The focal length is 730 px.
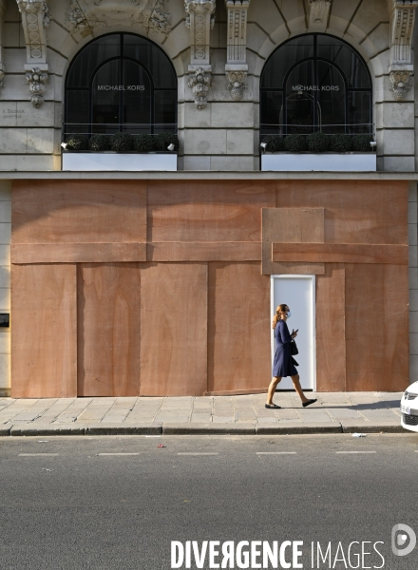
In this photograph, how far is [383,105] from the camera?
16.0 m

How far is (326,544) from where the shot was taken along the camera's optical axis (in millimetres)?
6359

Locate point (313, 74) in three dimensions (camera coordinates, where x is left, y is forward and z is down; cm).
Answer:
(-234, 1636, -469)

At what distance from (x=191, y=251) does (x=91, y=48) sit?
5.19 metres

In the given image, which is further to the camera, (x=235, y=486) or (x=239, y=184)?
(x=239, y=184)

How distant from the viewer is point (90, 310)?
15.5 m

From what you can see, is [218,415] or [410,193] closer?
[218,415]

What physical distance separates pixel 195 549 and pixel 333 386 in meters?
9.73

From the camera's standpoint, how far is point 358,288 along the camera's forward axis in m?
15.7

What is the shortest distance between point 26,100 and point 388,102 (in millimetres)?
7854

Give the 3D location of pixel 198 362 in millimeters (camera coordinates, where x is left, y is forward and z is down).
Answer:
(231, 15477, 1634)

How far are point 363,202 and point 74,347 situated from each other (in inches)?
270

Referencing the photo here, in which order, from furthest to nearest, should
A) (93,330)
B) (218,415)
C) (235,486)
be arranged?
(93,330) → (218,415) → (235,486)

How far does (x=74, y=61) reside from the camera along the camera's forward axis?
1639 cm

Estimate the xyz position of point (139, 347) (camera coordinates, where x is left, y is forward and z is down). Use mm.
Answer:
(1474, 15484, 1314)

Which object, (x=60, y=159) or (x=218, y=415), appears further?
(x=60, y=159)

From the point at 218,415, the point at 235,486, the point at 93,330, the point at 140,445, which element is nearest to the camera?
the point at 235,486

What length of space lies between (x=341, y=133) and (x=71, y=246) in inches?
251

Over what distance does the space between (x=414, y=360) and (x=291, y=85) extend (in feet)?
21.8

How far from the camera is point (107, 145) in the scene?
51.7 ft

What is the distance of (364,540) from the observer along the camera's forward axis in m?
6.46

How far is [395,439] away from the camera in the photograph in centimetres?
1134

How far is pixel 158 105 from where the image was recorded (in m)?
16.3
